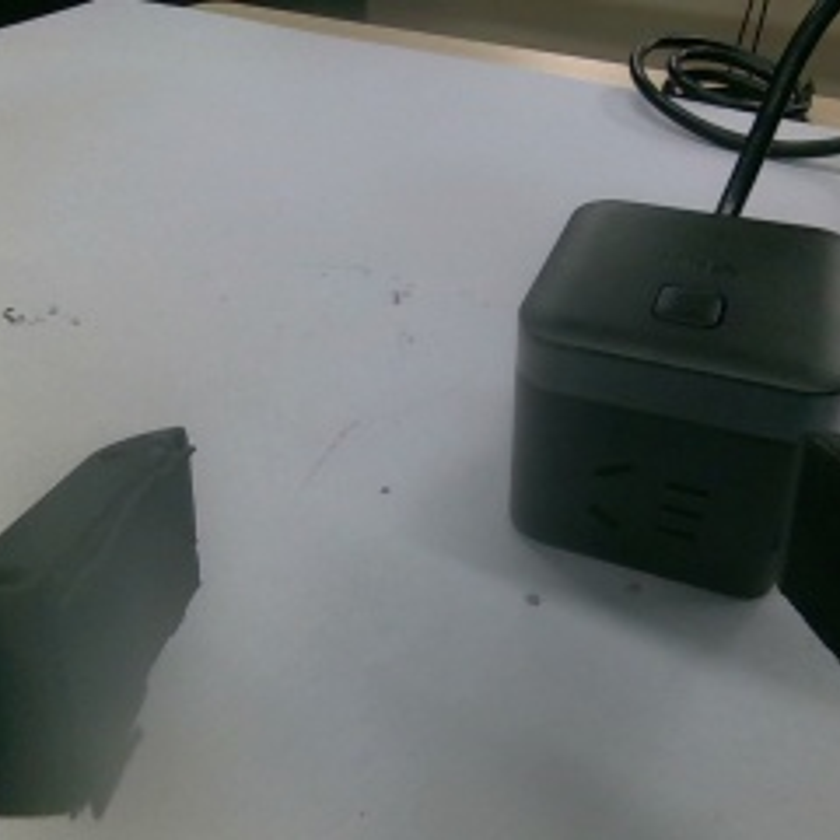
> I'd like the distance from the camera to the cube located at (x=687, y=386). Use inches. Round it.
The camera is 5 in from the cube located at (x=687, y=386).
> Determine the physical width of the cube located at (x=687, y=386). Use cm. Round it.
Probably around 6 cm.
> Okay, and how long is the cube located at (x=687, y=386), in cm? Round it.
close to 8 cm
